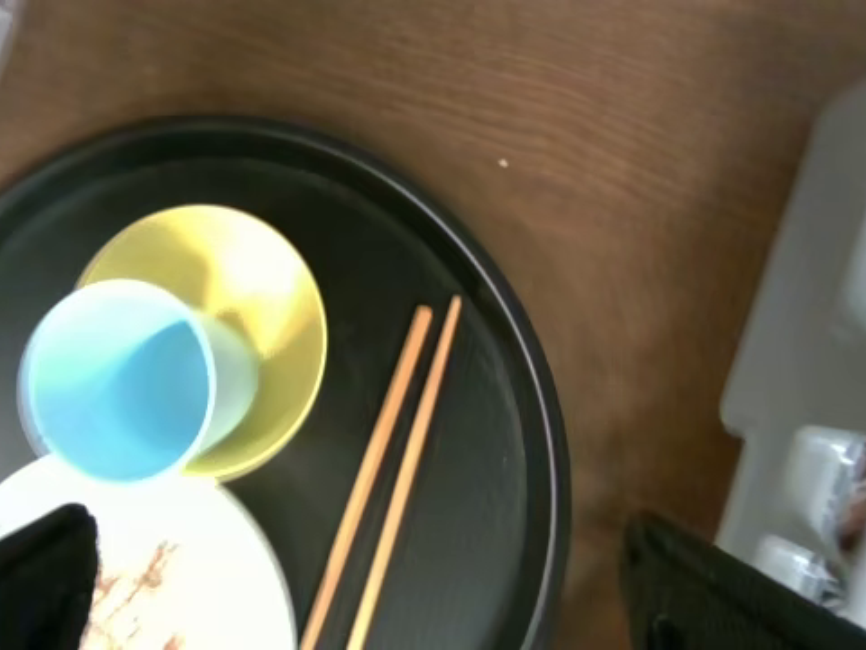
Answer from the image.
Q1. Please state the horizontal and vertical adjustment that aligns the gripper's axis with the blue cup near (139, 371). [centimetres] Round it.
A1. left 10 / down 7

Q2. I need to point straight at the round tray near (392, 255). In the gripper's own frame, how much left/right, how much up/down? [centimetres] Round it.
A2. right 2 / down 2

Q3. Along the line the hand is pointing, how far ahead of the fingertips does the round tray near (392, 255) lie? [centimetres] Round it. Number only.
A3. 21

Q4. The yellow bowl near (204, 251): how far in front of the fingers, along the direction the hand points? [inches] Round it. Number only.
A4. 7

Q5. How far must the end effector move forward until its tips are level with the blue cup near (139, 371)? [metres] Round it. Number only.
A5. 0.17

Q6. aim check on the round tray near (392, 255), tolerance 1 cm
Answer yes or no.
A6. no

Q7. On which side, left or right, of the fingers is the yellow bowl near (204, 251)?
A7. left

